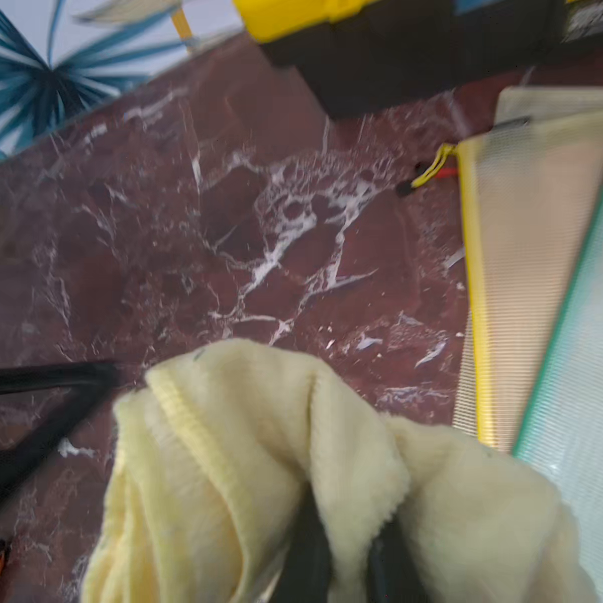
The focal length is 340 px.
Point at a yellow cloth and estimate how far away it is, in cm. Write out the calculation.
Location: (244, 421)
Edges: (113, 471), (534, 471)
Size in the image = 534 - 113 = 421 px
Real size ≈ 10.7 cm
Depth = focal length · real size / size in the image = 340 · 10.7 / 421 = 8.6 cm
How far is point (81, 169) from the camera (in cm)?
52.5
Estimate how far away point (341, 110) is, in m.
0.35
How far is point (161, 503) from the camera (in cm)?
7.1
